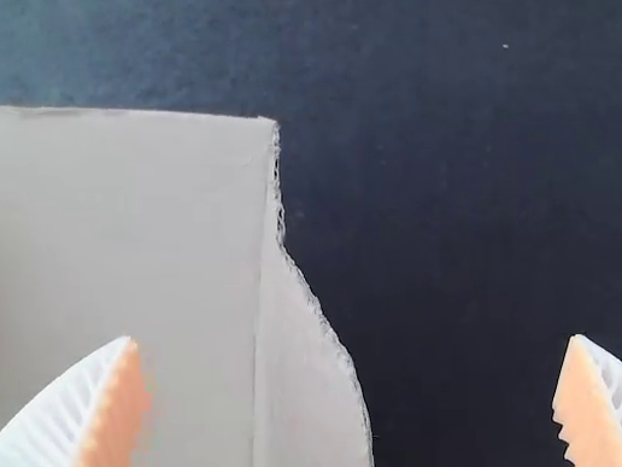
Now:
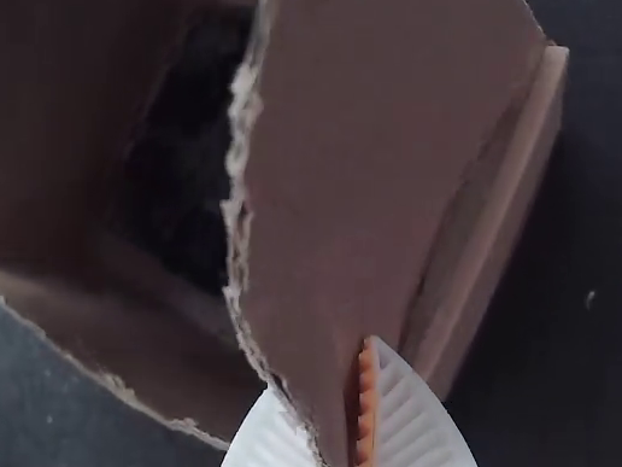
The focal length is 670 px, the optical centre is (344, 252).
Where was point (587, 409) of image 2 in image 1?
out of view
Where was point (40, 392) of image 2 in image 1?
out of view
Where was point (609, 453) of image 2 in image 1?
out of view
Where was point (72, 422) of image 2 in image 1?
out of view
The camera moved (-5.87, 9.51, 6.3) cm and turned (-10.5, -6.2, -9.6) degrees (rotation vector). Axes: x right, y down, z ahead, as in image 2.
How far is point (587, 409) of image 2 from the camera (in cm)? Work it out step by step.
Match in image 1: out of view, so can't triangulate
Estimated depth ≈ 22.0 cm
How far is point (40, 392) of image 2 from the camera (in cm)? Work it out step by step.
Match in image 1: out of view, so can't triangulate
Estimated depth ≈ 30.5 cm
